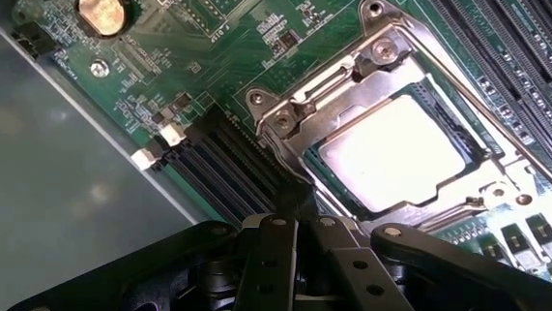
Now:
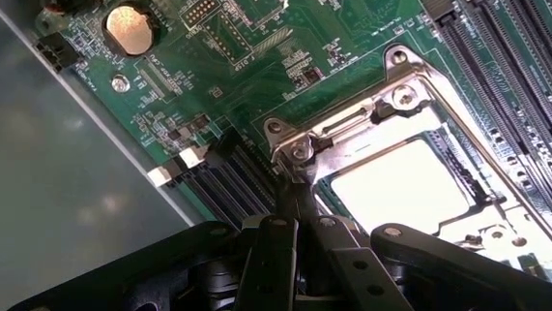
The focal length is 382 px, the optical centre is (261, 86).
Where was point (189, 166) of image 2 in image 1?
[171, 144]
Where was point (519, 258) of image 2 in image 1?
[527, 219]
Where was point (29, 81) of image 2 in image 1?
[6, 70]
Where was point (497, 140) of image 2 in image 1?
[487, 90]
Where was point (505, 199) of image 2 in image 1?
[503, 153]
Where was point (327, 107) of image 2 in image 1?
[307, 71]
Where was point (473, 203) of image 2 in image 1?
[469, 161]
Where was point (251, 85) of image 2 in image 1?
[229, 56]
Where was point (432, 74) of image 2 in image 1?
[411, 23]
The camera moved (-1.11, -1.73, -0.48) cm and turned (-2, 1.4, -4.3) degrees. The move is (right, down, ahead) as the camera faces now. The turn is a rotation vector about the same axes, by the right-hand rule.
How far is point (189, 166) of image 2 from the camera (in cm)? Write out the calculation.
Same point in image 1: (171, 144)
Lens distortion: small
With the camera's turn undone = (171, 144) rotated by (2, -1.4, 4.3) degrees = (158, 123)
Parallax in y = 123 - 166 = -43 px
Pixels from centre = 123 - 86 = 37 px
Depth = (focal length * move down - pixels from centre * move ahead) / parallax = (382 * (-1.73) - 37 * (-0.48)) / (-43) = (-660.86 - (-17.76)) / (-43) = -643.1 / (-43) = 15.0 cm
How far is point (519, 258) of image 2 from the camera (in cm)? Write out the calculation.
Same point in image 1: (527, 219)
Lens distortion: small
With the camera's turn undone = (527, 219) rotated by (2, -1.4, 4.3) degrees = (500, 221)
Parallax in y = 221 - 258 = -37 px
Pixels from centre = 221 - 86 = 135 px
Depth = (focal length * move down - pixels from centre * move ahead) / parallax = (382 * (-1.73) - 135 * (-0.48)) / (-37) = (-660.86 - (-64.8)) / (-37) = -596.06 / (-37) = 16.1 cm
